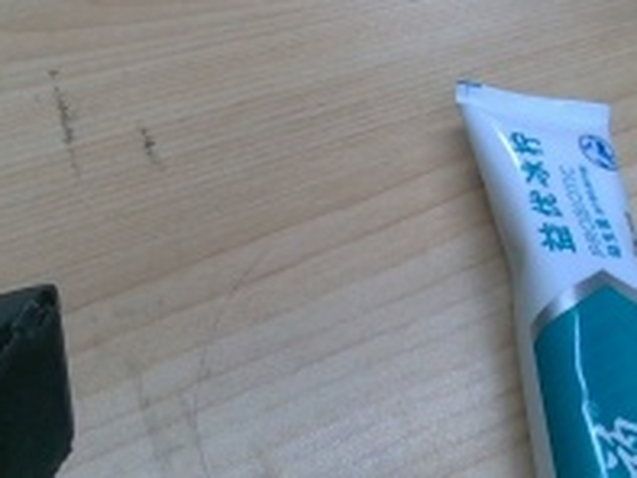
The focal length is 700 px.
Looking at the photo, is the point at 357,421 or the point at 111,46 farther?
the point at 111,46

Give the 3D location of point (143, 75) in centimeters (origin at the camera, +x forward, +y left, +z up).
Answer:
(21.3, 5.3, 4.9)

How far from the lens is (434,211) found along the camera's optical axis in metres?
0.189

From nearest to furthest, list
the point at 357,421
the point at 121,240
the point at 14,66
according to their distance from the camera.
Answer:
the point at 357,421 → the point at 121,240 → the point at 14,66

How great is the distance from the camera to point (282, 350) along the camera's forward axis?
0.170m

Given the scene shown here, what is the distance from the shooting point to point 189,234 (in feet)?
0.610

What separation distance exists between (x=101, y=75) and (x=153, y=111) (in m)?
0.022

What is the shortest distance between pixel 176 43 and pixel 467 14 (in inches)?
3.64

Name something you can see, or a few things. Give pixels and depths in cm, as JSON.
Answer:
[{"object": "toothpaste tube", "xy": [596, 369], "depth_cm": 14.4}]

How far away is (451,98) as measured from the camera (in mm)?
209

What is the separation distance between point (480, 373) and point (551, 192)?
47 millimetres

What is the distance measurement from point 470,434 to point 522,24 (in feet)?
0.439

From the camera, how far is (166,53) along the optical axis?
218 millimetres

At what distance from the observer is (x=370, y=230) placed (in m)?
0.186

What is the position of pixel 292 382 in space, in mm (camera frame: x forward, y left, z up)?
(165, 6, -34)

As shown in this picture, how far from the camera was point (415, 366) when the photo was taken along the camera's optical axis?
0.167 meters

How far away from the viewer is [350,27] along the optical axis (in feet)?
0.734

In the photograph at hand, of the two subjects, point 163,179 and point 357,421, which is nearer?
point 357,421
